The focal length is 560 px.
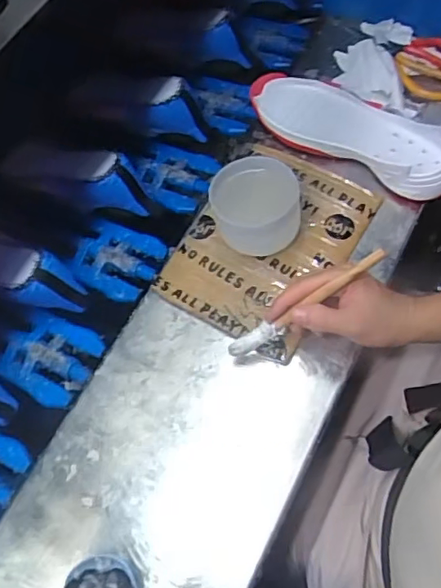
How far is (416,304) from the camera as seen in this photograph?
0.520m

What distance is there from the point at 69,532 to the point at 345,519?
0.281 metres

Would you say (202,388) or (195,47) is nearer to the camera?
(202,388)

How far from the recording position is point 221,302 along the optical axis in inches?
24.21

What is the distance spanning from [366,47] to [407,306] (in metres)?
0.417

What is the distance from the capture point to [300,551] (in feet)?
2.048

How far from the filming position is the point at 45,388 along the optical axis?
0.655m

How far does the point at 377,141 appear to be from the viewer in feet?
2.182

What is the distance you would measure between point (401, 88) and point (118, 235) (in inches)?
16.36

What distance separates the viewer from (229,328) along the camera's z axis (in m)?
0.601

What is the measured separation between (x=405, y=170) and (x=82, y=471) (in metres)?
0.460

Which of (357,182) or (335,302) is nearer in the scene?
(335,302)

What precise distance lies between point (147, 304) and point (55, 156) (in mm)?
256

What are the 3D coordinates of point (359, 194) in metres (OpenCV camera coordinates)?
(0.164, -0.118, 0.651)

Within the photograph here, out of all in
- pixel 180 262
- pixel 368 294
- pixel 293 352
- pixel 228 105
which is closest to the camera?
pixel 368 294

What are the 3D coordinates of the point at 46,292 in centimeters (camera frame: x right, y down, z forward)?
(-19.2, -0.2, 62.6)

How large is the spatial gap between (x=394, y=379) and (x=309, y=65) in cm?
44.3

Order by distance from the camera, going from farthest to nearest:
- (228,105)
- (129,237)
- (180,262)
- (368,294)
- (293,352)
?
(228,105) → (129,237) → (180,262) → (293,352) → (368,294)

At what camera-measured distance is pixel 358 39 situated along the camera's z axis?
75.8 cm

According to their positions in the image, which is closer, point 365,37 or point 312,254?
point 312,254

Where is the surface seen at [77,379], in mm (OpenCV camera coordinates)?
(-164, 97, 657)

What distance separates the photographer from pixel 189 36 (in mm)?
781

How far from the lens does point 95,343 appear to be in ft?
2.208
